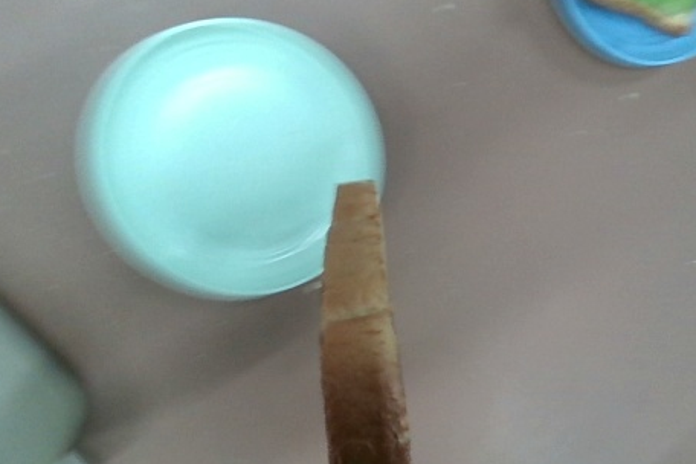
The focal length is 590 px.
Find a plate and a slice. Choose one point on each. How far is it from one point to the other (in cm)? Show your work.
Plate: at (223, 130), depth ≈ 38.1 cm
Slice: at (368, 441), depth ≈ 12.1 cm
Offset across the image ≈ 17.5 cm
Depth offset = 38.1 − 12.1 = 26.0 cm
Straight-line distance = √(offset across the image² + depth offset²) = √(17.5² + 26.0²) = 31.3 cm
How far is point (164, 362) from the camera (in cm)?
50.2
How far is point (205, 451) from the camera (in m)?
0.545
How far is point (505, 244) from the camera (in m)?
0.530
